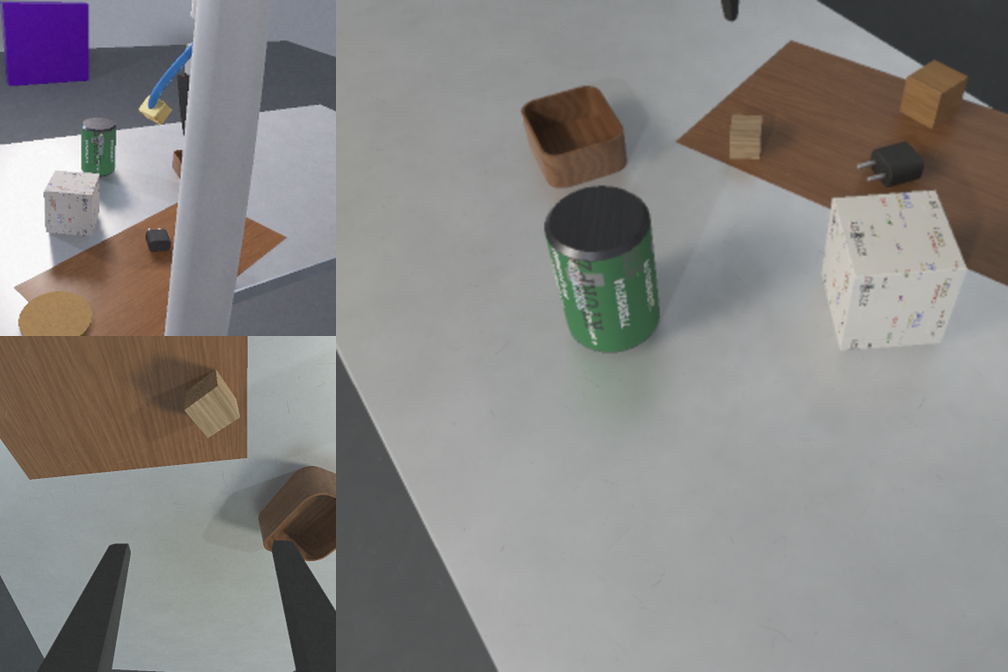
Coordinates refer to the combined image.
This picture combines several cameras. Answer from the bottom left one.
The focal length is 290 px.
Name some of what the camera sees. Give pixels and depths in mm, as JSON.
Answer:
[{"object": "tray", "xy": [317, 514], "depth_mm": 304}, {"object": "block", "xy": [211, 404], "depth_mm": 199}]

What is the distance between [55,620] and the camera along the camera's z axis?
552 millimetres

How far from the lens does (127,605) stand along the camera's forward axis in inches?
19.52

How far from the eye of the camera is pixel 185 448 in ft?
0.85

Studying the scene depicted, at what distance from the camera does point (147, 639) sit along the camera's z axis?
0.61 metres

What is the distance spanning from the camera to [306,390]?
21.3cm

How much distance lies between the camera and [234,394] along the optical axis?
0.22 meters

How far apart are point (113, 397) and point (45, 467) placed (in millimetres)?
103

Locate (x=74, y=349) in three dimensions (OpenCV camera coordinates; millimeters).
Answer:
(-63, -106, 210)

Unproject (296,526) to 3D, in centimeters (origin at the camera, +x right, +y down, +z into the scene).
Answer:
(15.1, 2.5, 32.0)

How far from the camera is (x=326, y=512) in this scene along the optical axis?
0.30 meters

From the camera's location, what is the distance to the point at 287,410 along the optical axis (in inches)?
8.87
